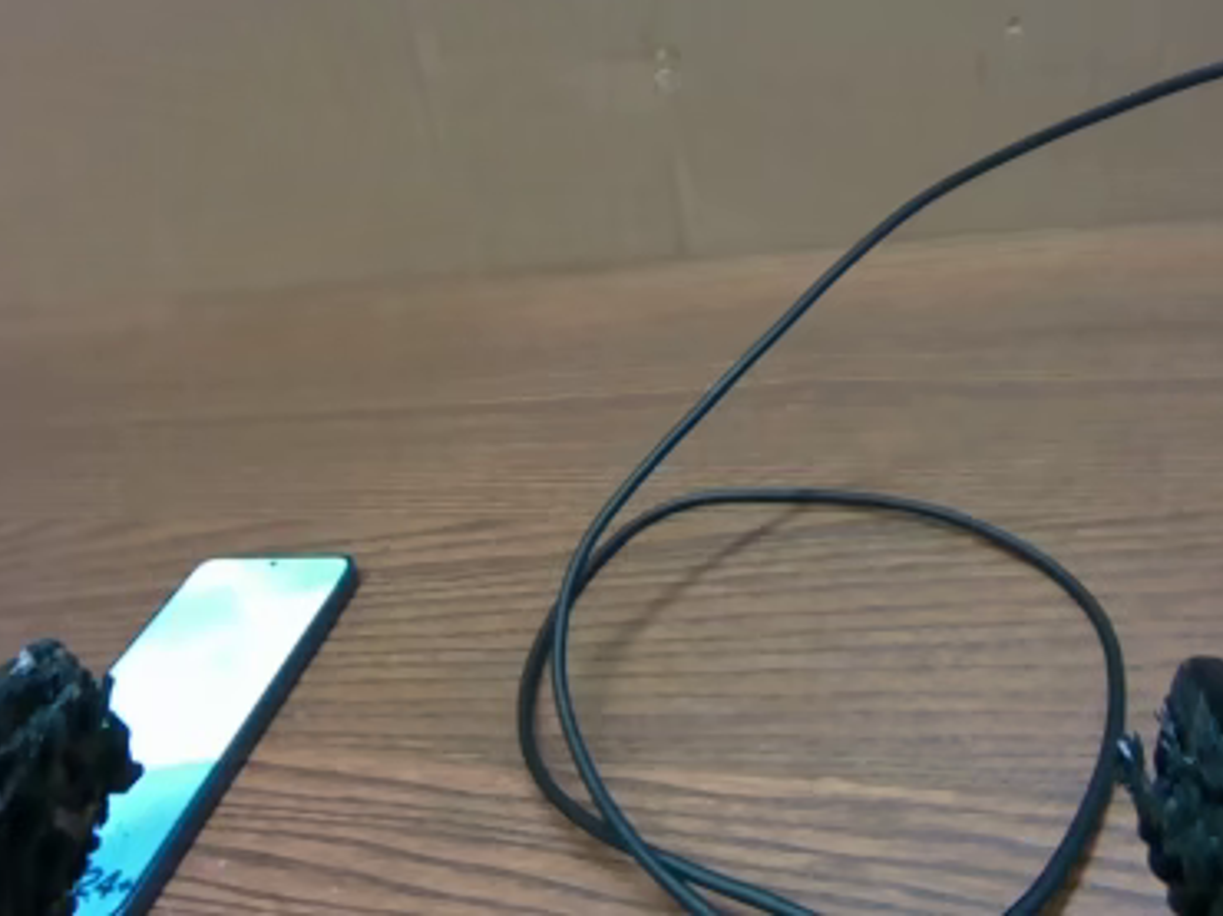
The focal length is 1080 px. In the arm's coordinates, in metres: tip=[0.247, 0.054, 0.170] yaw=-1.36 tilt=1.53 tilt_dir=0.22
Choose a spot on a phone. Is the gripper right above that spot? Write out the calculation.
Phone: pixel (209, 666)
Spot straight below the gripper: below the image
Gap right in the image ≈ -0.194 m
Gap up in the image ≈ 0.214 m
Image right, in the arm's axes = (cos(yaw), sin(yaw)) = (cos(-1.36), sin(-1.36)) = (0.209, -0.978)
Image up, in the arm's axes = (-sin(yaw), cos(yaw)) = (0.978, 0.209)
Move = gap right * image right + gap up * image up = -0.194 * (0.209, -0.978) + 0.214 * (0.978, 0.209) = (0.169, 0.234) m
New position = tip + move = (0.247, 0.054) + (0.169, 0.234) = (0.416, 0.288) m
Length of the move = sqrt(0.169^2 + 0.234^2) = 0.289 m
Lined up (within 0.02 m)? 0.289 >= 0.02, so no
